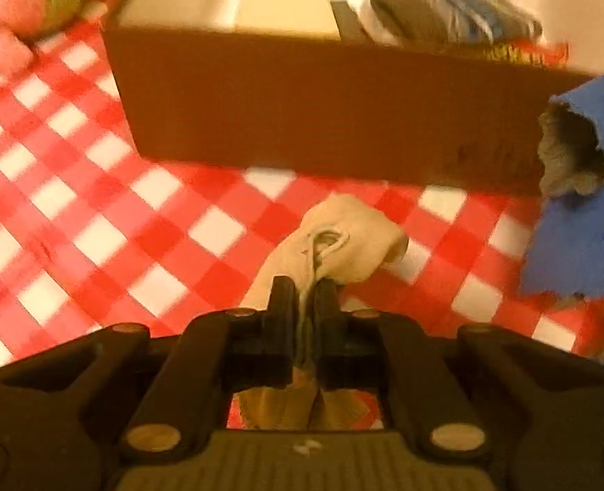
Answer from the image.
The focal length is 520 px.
* **pixel column 200, row 227 range from camera (inches):** 12.9
* **depth reading for pixel column 530, row 222 (inches):** 13.1
* **pixel column 138, row 113 farther than pixel column 149, row 414 by (inches):** 9.6
* **distance from camera to pixel column 186, row 155 (inches):** 13.6
* **dist pixel column 530, row 222 to pixel column 200, row 227 (inches):** 8.7
* **distance between pixel column 138, row 113 and pixel column 106, row 302 (inches):** 4.7
